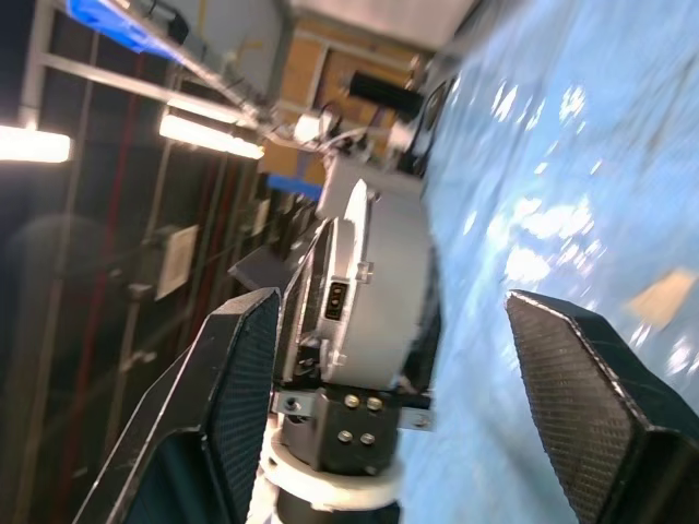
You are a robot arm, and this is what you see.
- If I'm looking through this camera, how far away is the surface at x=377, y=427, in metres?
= 0.155
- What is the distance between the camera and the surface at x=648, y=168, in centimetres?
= 20.4
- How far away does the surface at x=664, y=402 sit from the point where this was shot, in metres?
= 0.062
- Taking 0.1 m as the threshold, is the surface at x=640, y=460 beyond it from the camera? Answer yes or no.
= No
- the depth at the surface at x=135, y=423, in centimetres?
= 6.3
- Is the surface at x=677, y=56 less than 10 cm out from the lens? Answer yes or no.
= No
